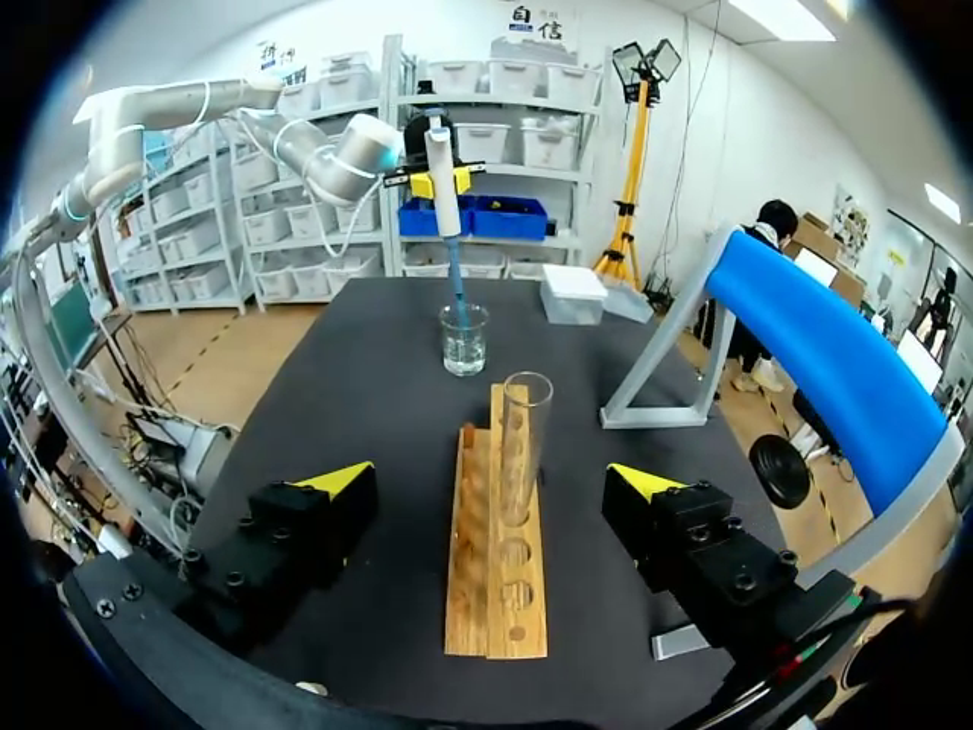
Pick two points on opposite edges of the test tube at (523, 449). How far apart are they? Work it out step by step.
Actual size ≈ 1.8 cm
Endpoints: (502, 448), (540, 450)
Apparent size = √((540 − 502)² + (450 − 448)²) = 38 px
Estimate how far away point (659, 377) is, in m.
0.46
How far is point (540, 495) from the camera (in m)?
0.30
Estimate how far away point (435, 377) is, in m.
0.44
